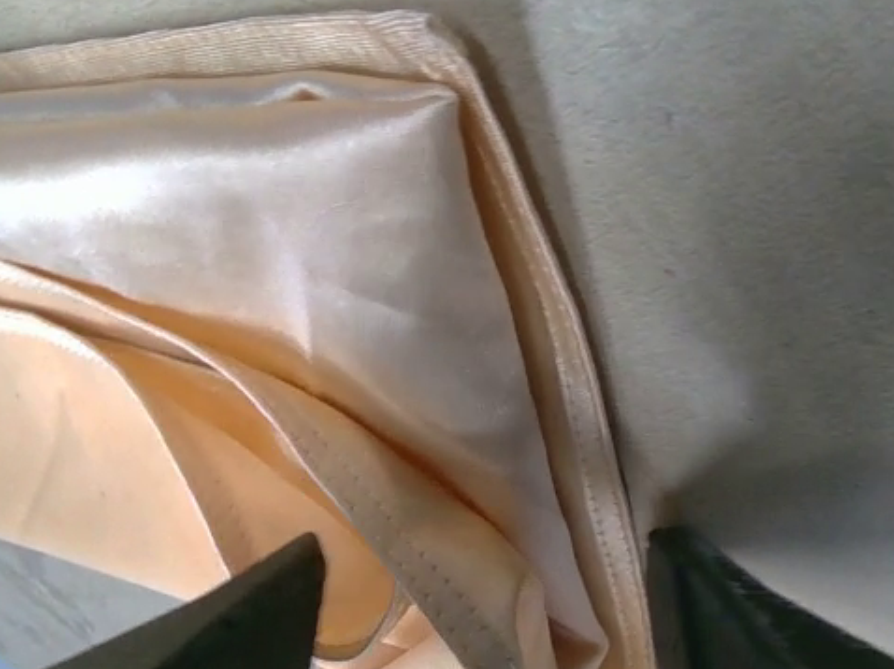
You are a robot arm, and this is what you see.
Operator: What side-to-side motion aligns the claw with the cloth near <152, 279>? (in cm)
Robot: 6.0 centimetres to the left
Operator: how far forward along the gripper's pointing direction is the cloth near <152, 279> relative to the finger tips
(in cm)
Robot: about 3.0 centimetres
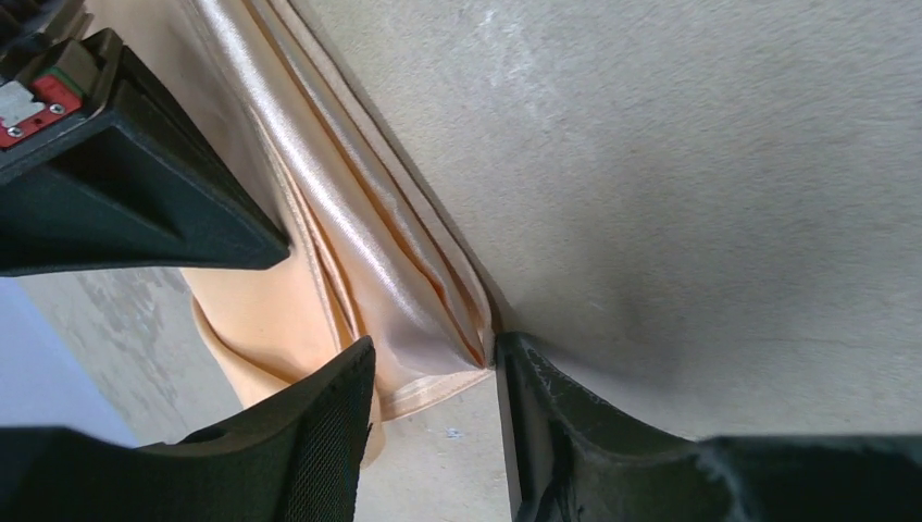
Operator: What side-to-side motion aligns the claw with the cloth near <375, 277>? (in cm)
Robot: 2.2 centimetres to the left
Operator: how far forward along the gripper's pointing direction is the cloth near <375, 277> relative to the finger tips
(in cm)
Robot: about 1.6 centimetres
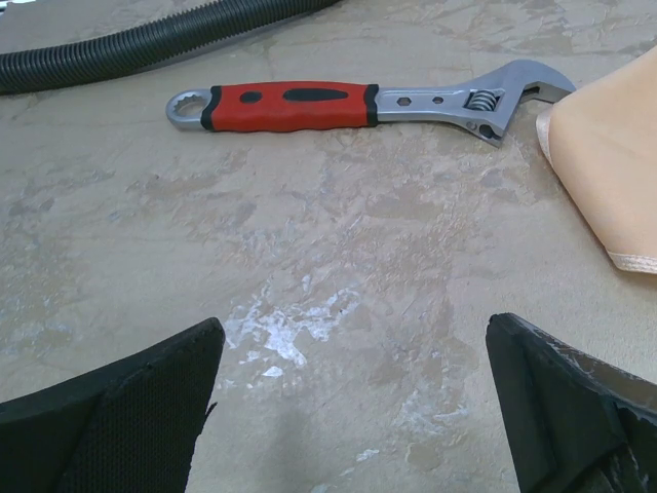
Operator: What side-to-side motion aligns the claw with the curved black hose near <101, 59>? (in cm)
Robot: 18.8 centimetres to the left
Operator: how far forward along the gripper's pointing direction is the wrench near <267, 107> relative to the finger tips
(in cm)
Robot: about 16.3 centimetres
